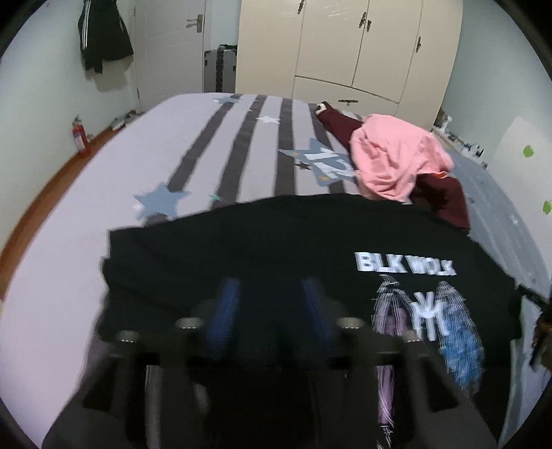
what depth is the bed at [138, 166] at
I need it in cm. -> 37.8 cm.
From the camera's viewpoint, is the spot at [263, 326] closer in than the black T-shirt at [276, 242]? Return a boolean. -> True
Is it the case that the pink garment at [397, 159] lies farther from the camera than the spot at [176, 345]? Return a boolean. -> True
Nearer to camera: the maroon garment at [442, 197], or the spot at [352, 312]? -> The spot at [352, 312].
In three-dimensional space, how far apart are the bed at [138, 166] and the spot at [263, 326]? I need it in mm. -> 401 mm.
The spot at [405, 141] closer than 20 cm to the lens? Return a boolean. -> False
